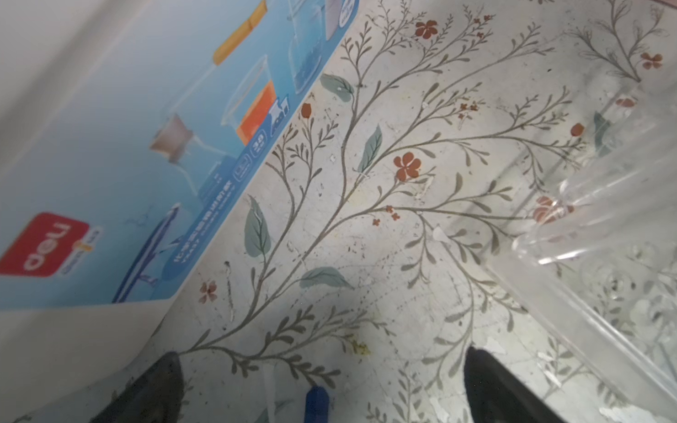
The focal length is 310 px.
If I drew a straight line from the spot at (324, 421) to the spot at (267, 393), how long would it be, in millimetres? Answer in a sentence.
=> A string stretched from the spot at (324, 421) to the spot at (267, 393) would measure 29 millimetres.
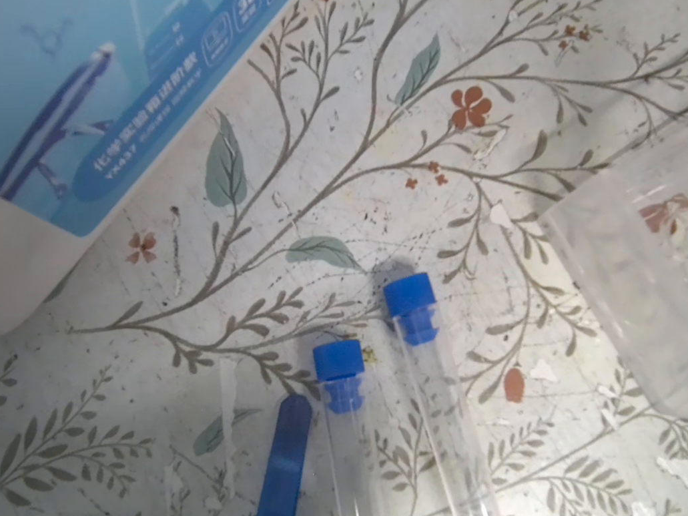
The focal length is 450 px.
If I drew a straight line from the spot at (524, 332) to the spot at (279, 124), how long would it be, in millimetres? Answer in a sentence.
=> A string stretched from the spot at (524, 332) to the spot at (279, 124) would measure 110 millimetres.
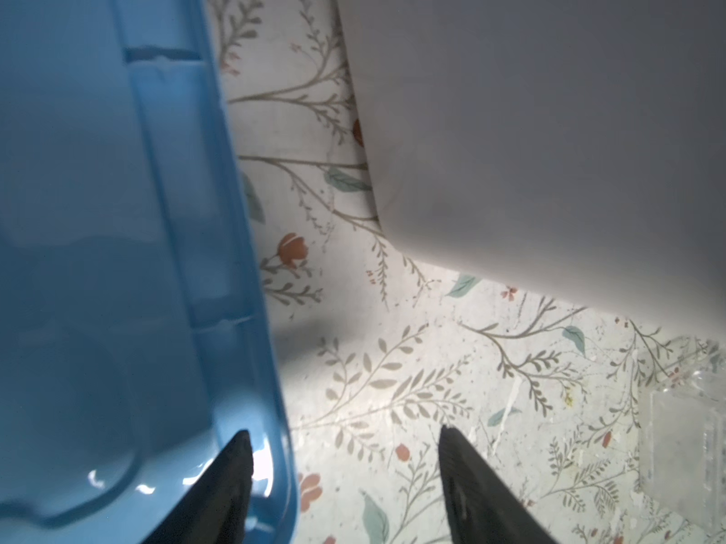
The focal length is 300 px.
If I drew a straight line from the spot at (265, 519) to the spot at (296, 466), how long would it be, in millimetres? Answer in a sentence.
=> A string stretched from the spot at (265, 519) to the spot at (296, 466) would measure 19 millimetres.
